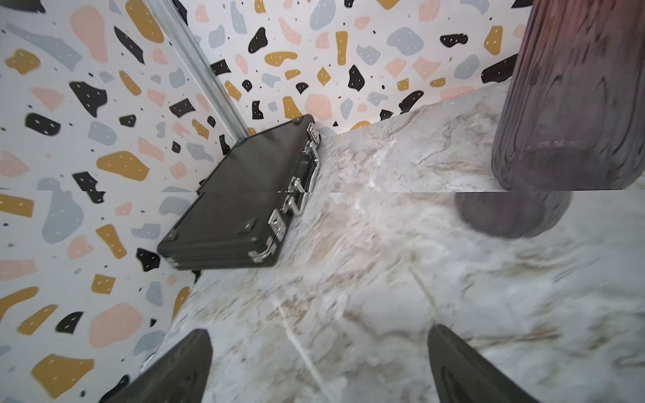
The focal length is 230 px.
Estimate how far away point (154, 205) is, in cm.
38.4
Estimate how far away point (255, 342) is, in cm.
23.3
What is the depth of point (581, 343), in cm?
14.2
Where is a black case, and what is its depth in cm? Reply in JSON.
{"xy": [229, 231], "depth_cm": 27.8}
